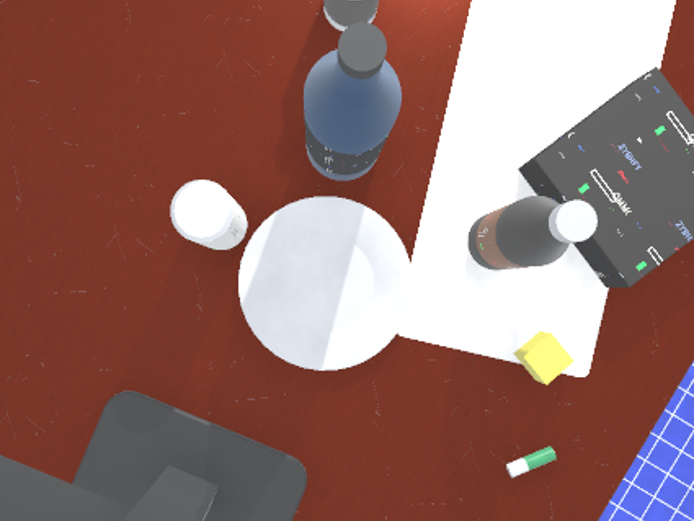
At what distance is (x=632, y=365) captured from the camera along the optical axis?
757 mm

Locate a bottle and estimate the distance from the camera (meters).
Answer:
(350, 103), 0.519 meters

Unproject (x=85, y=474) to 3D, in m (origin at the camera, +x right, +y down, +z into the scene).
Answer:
(-0.263, 0.215, 0.717)

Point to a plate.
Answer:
(325, 283)

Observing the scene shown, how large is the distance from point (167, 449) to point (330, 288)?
0.233 m

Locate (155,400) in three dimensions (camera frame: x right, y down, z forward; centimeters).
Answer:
(-19.4, 14.2, 72.5)

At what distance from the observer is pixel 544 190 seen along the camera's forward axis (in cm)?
73.0

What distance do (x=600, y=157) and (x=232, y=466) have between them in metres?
0.473

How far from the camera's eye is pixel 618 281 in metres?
0.717

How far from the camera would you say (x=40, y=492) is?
599mm

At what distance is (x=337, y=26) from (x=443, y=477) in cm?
47.6

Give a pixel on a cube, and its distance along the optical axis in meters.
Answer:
(544, 356), 0.716 meters

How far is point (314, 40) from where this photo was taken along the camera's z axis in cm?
75.4

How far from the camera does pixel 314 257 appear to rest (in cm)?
74.1

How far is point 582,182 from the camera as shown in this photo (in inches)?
27.58

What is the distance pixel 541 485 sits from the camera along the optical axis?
2.453ft
